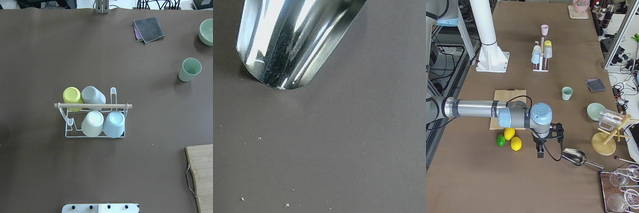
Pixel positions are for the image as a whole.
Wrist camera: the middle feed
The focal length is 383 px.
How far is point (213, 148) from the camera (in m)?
0.336
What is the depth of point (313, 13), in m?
0.315
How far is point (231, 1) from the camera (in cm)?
33.7
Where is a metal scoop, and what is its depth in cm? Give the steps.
Position in the image: (301, 14)
Endpoints: (244, 6), (349, 27)
Apparent size = sqrt((349 - 244)^2 + (27 - 6)^2) = 107 px
True size ≈ 8.6 cm
Distance from the camera = focal length * true size / apparent size = 383 * 8.6 / 107 = 30.8 cm
